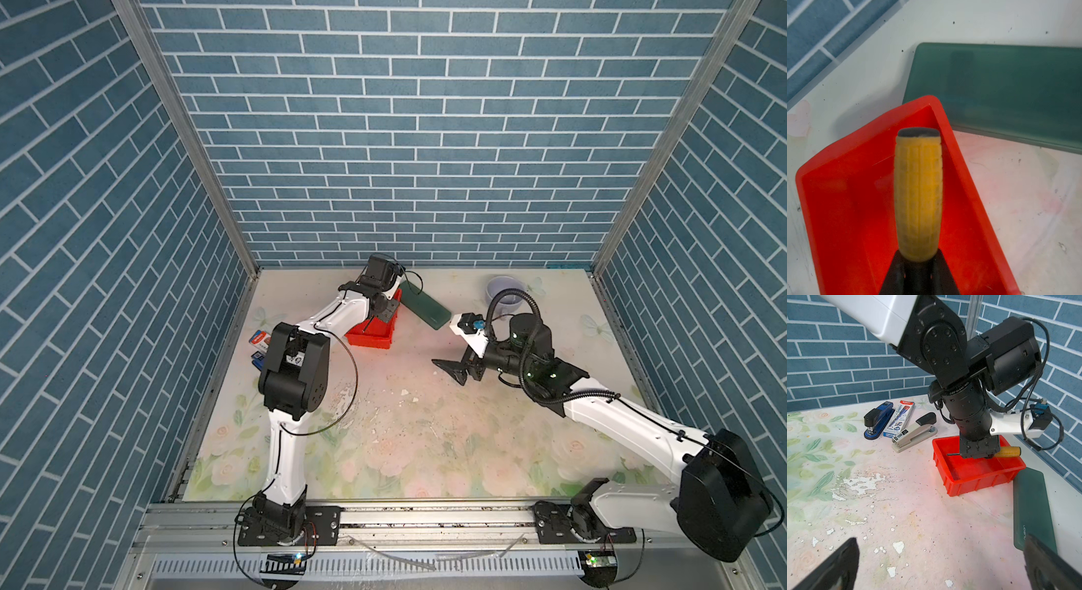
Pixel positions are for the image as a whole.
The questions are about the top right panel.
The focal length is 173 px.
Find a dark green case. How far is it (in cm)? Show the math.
Location: (1037, 99)
Opposite edges: (1036, 145), (1039, 46)
Size in the image = √((1039 − 1036)² + (145 − 46)²) = 99 px
Actual size ≈ 7.9 cm
Distance = focal length × actual size ÷ size in the image = 173 × 7.9 ÷ 99 = 13.8 cm
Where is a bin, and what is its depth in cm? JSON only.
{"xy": [841, 214], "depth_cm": 16.5}
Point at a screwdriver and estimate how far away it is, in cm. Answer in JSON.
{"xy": [918, 196], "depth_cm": 6.7}
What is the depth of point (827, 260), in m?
0.13
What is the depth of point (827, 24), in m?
0.21
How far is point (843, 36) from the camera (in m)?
0.23
